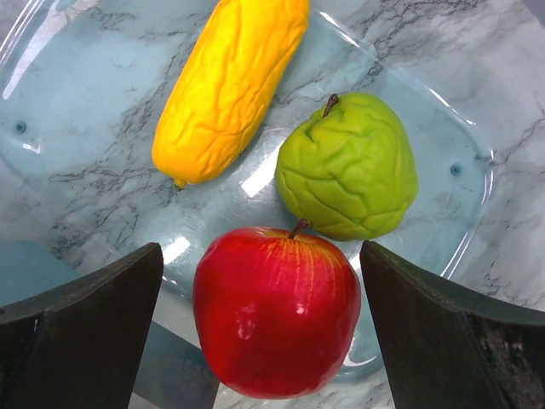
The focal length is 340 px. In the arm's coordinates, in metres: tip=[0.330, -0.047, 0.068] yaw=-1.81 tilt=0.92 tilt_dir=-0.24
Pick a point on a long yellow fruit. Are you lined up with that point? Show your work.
Long yellow fruit: pixel (230, 85)
Spot straight below the gripper: (261, 250)
Offset right in the image ≈ -0.015 m
Offset up in the image ≈ 0.077 m
Image right, in the arm's axes = (cos(yaw), sin(yaw)) = (cos(-1.81), sin(-1.81)) = (-0.237, -0.972)
Image up, in the arm's axes = (-sin(yaw), cos(yaw)) = (0.972, -0.237)
Move = offset right * image right + offset up * image up = -0.015 * (-0.237, -0.972) + 0.077 * (0.972, -0.237) = (0.078, -0.004) m
New position = tip + move = (0.330, -0.047) + (0.078, -0.004) = (0.408, -0.051) m
Length of the move = sqrt(0.078^2 + (-0.004)^2) = 0.078 m
Lined up (within 0.02 m)? 0.078 >= 0.02, so no
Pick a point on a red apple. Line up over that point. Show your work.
Red apple: pixel (277, 311)
Spot straight below the gripper: (261, 250)
Offset right in the image ≈ 0.007 m
Offset up in the image ≈ -0.020 m
Image right, in the arm's axes = (cos(yaw), sin(yaw)) = (cos(-1.81), sin(-1.81)) = (-0.237, -0.972)
Image up, in the arm's axes = (-sin(yaw), cos(yaw)) = (0.972, -0.237)
Move = offset right * image right + offset up * image up = 0.007 * (-0.237, -0.972) + (-0.020) * (0.972, -0.237) = (-0.021, -0.002) m
New position = tip + move = (0.330, -0.047) + (-0.021, -0.002) = (0.309, -0.049) m
Length of the move = sqrt((-0.021)^2 + (-0.002)^2) = 0.021 m
Lined up already (within 0.02 m)? 0.021 >= 0.02, so no
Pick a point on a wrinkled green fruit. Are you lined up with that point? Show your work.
Wrinkled green fruit: pixel (347, 166)
Spot straight below the gripper: (261, 250)
Offset right in the image ≈ 0.037 m
Offset up in the image ≈ 0.035 m
Image right, in the arm's axes = (cos(yaw), sin(yaw)) = (cos(-1.81), sin(-1.81)) = (-0.237, -0.972)
Image up, in the arm's axes = (-sin(yaw), cos(yaw)) = (0.972, -0.237)
Move = offset right * image right + offset up * image up = 0.037 * (-0.237, -0.972) + 0.035 * (0.972, -0.237) = (0.025, -0.044) m
New position = tip + move = (0.330, -0.047) + (0.025, -0.044) = (0.355, -0.091) m
Length of the move = sqrt(0.025^2 + (-0.044)^2) = 0.051 m
Lined up (within 0.02 m)? 0.051 >= 0.02, so no
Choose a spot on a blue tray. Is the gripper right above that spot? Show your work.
Blue tray: pixel (77, 128)
Spot straight below the gripper: (261, 250)
Offset right in the image ≈ -0.114 m
Offset up in the image ≈ 0.070 m
Image right, in the arm's axes = (cos(yaw), sin(yaw)) = (cos(-1.81), sin(-1.81)) = (-0.237, -0.972)
Image up, in the arm's axes = (-sin(yaw), cos(yaw)) = (0.972, -0.237)
Move = offset right * image right + offset up * image up = -0.114 * (-0.237, -0.972) + 0.070 * (0.972, -0.237) = (0.095, 0.094) m
New position = tip + move = (0.330, -0.047) + (0.095, 0.094) = (0.425, 0.047) m
Length of the move = sqrt(0.095^2 + 0.094^2) = 0.134 m
Lined up (within 0.02 m)? 0.134 >= 0.02, so no
